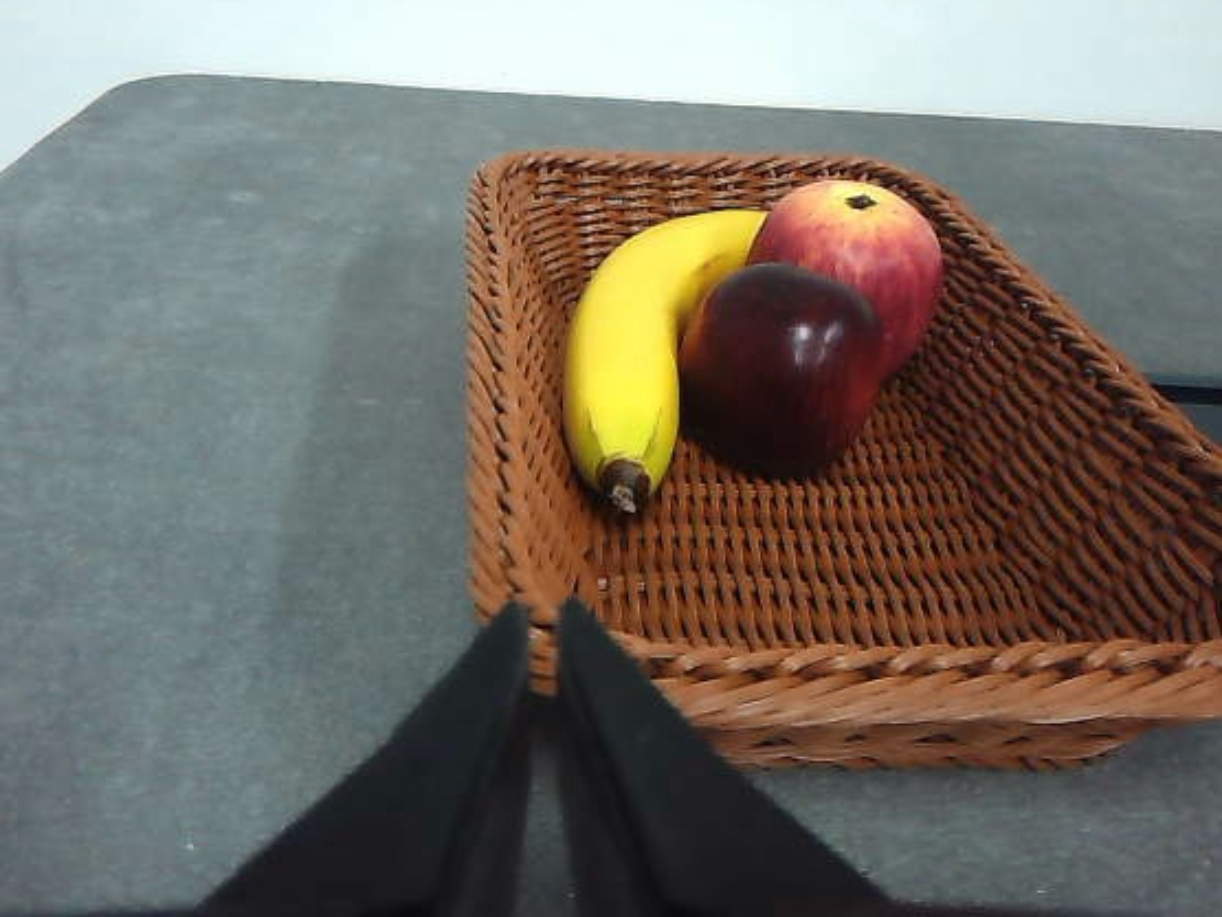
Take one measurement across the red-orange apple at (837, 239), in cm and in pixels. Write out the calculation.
Actual size ≈ 6.6 cm
Edges: (785, 195), (930, 317)
Size in pixels = √((930 − 785)² + (317 − 195)²) = 189 px
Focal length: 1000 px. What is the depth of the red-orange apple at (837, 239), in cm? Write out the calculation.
Depth = focal length × actual size ÷ size in pixels = 1000 × 6.6 ÷ 189 = 34.9 cm
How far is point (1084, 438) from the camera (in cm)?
29.1
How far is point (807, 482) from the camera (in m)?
0.325
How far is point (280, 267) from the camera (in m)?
0.460
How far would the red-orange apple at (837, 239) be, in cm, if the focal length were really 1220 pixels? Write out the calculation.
Depth = focal length × actual size ÷ size in pixels = 1220 × 6.6 ÷ 189 = 42.6 cm
